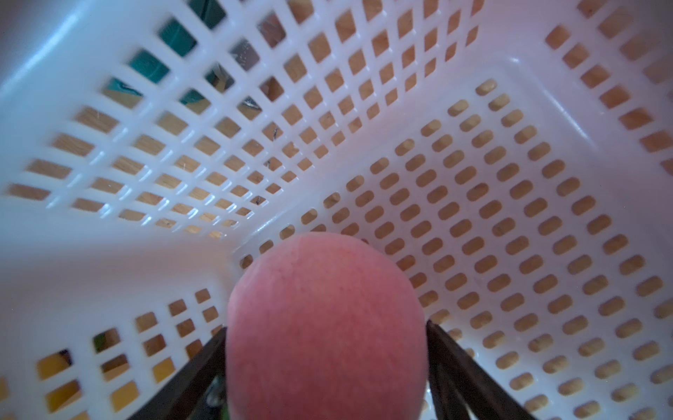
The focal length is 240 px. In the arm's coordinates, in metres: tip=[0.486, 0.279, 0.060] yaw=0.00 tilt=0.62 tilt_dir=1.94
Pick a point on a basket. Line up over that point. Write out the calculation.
Basket: at (456, 132)
Spot straight below the gripper: (331, 339)
Error right in the picture ~ 0.058 m
Error up in the picture ~ 0.088 m
Picture right, in the arm's axes = (cos(yaw), sin(yaw)) = (cos(0.00), sin(0.00)) = (1.000, 0.000)
Picture up, in the arm's axes = (-sin(yaw), cos(yaw)) = (0.000, 1.000)
Move = error right * picture right + error up * picture up = 0.058 * (1.000, 0.000) + 0.088 * (0.000, 1.000) = (0.058, 0.088) m
Target = tip + move = (0.486, 0.279) + (0.058, 0.088) = (0.544, 0.367) m
Length of the move = sqrt(0.058**2 + 0.088**2) = 0.105 m
Lined up before moving (within 0.02 m)? 0.105 >= 0.02, so no
